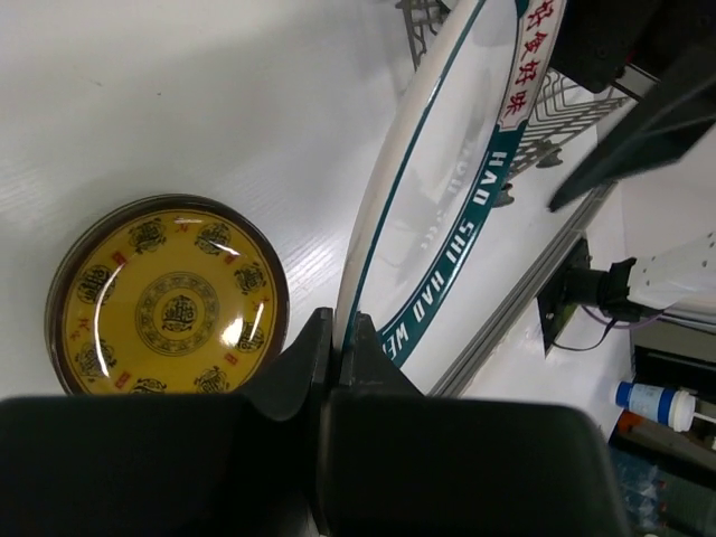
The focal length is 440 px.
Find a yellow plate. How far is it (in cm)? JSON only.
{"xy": [168, 301], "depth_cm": 27.7}
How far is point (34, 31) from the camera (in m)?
0.229
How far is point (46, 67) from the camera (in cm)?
23.6
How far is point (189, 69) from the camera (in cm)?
28.8
